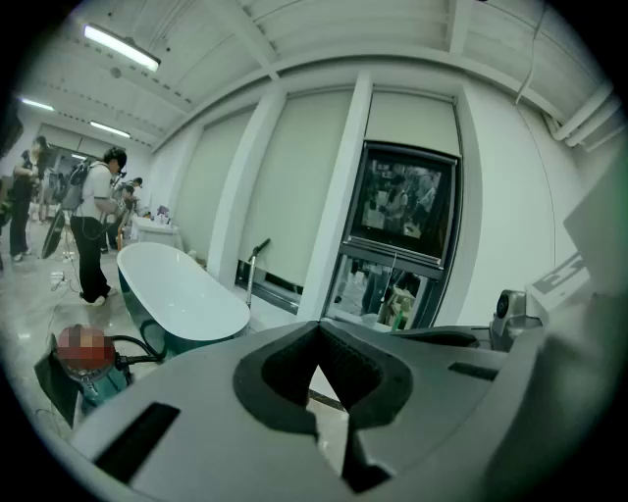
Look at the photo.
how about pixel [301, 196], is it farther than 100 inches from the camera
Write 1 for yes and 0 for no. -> 0
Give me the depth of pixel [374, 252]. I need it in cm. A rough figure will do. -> The depth is 96 centimetres.
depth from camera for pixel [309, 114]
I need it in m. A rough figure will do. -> 1.13 metres.
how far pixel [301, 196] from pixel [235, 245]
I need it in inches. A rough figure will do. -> Approximately 29 inches.
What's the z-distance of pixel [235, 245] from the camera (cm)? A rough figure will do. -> The camera is 127 centimetres from pixel [235, 245].
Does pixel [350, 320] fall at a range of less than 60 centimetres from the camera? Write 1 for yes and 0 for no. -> 0
